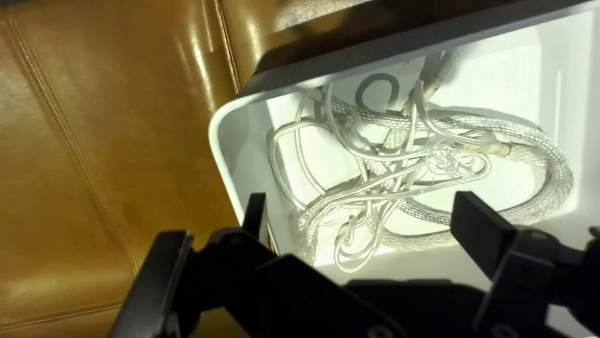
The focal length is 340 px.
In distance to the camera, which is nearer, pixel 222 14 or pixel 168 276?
pixel 168 276

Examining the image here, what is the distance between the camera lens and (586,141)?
1.268 ft

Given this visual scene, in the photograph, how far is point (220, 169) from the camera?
0.749 ft

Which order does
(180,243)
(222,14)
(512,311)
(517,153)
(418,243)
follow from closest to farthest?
(512,311) → (180,243) → (222,14) → (517,153) → (418,243)

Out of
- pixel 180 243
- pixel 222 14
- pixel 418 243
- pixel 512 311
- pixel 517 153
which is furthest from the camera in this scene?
pixel 418 243

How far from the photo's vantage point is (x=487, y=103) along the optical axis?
0.381 meters

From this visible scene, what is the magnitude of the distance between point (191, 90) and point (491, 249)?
0.337 m

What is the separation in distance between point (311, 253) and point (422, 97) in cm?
23.5

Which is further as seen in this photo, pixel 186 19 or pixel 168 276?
pixel 186 19

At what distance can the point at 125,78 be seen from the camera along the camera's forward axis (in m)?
0.377

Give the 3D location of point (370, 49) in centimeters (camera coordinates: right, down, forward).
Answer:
(6.0, -10.1, 29.0)

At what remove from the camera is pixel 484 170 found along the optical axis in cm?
40.1

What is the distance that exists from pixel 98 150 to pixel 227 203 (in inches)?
6.56

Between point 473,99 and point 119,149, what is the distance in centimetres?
41.4

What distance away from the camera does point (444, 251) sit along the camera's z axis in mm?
433

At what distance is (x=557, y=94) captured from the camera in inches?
14.77

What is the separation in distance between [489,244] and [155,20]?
0.359 meters

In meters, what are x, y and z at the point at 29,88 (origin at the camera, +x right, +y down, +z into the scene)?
(-0.300, -0.090, 0.383)

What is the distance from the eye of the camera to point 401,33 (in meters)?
0.353

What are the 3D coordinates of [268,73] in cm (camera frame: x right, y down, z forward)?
(-2.9, -9.0, 32.6)

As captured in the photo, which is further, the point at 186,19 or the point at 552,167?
the point at 552,167

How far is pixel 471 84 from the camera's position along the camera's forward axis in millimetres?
372

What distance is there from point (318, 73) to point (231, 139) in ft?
0.259
